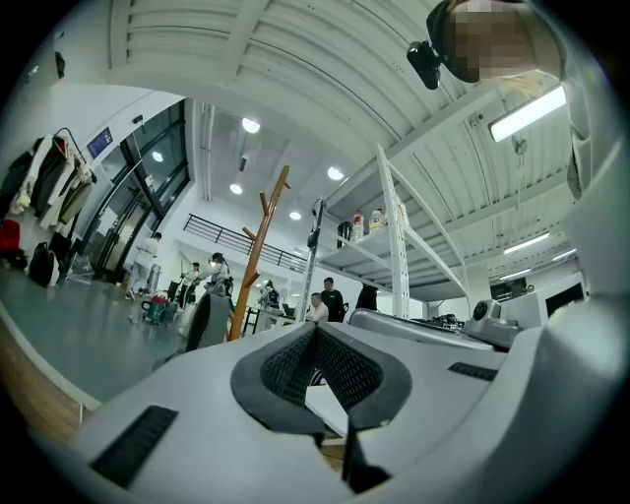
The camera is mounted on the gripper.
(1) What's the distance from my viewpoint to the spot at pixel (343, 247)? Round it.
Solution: 77 centimetres
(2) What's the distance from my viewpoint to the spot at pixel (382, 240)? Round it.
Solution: 62 centimetres
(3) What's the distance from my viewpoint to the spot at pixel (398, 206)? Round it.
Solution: 53 centimetres
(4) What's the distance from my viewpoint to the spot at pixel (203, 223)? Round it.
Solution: 502 centimetres
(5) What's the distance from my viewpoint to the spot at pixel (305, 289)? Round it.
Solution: 85 centimetres
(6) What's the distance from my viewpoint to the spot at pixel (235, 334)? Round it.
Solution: 41 centimetres
